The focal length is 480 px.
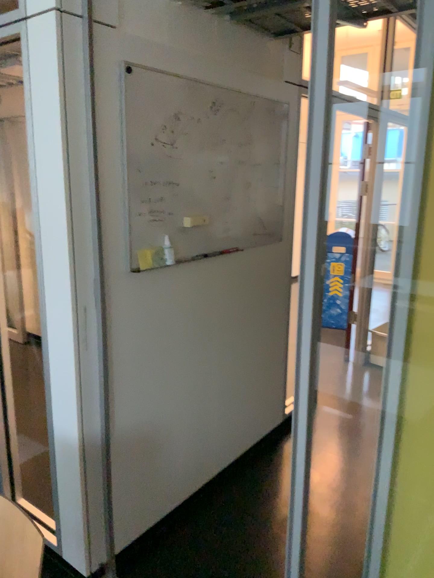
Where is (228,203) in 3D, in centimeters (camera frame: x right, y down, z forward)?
(6, -38, 232)

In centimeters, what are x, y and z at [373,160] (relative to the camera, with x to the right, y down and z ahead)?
(130, -102, 400)

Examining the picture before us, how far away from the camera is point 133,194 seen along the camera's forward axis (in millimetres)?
1821

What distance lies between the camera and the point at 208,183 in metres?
2.17

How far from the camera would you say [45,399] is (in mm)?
1903

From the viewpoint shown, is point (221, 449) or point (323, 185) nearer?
point (323, 185)

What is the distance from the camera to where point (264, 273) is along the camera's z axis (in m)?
2.74

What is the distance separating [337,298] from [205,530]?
9.20 ft

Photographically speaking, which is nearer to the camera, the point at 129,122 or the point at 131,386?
the point at 129,122

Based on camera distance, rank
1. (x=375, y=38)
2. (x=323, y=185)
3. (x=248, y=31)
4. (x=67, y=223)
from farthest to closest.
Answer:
1. (x=375, y=38)
2. (x=248, y=31)
3. (x=67, y=223)
4. (x=323, y=185)

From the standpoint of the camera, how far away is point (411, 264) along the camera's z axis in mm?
1023

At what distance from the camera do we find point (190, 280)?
2.20 meters

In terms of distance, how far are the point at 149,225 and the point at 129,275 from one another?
0.21 metres

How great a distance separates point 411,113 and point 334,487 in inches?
86.6

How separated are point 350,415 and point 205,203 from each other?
2.05 m

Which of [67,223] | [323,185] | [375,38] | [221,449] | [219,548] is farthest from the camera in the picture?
[375,38]

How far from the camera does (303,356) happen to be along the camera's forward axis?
3.74 feet

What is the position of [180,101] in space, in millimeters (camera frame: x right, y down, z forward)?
(-143, -738, 1966)

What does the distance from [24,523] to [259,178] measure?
190cm

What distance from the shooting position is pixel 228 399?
262 cm

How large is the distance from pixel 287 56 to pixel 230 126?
64 cm

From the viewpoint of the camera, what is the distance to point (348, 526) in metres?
2.33

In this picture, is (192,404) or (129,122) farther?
(192,404)
